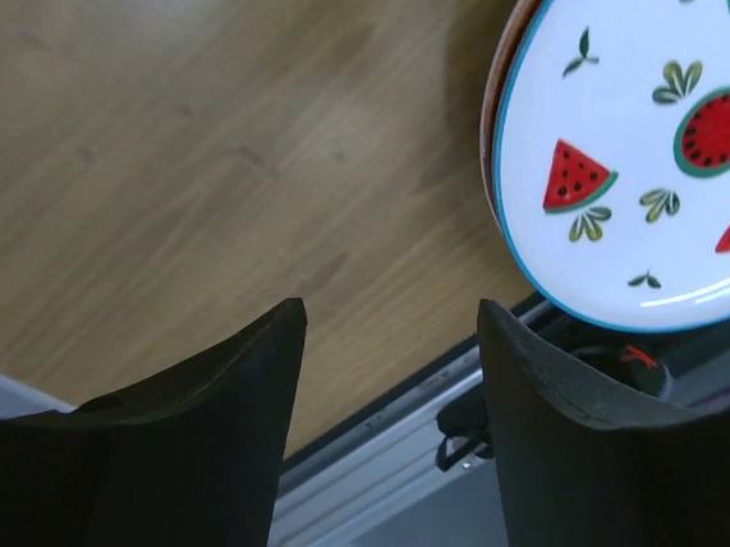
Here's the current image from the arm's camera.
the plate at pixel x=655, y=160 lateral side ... right
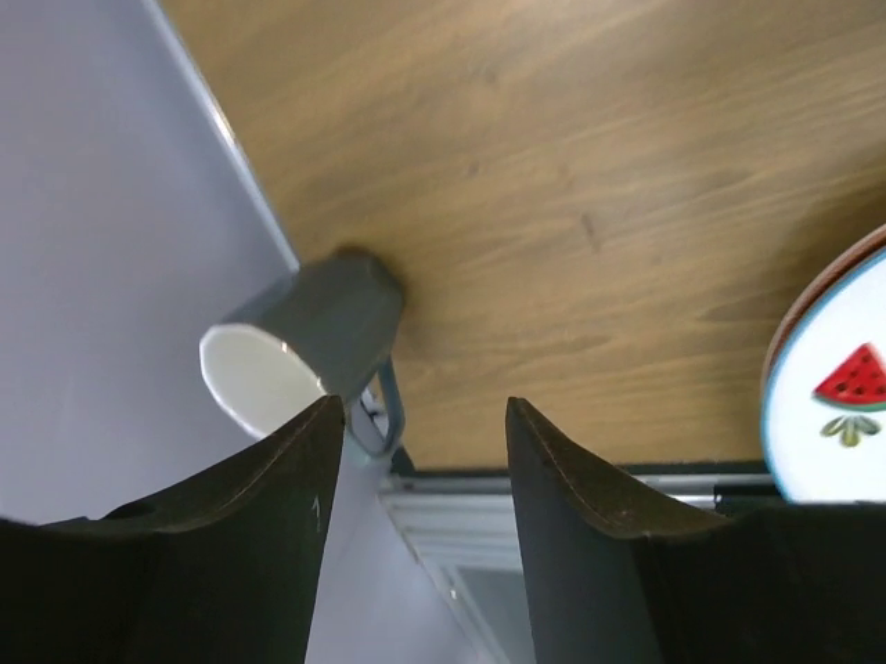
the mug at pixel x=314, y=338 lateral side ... left
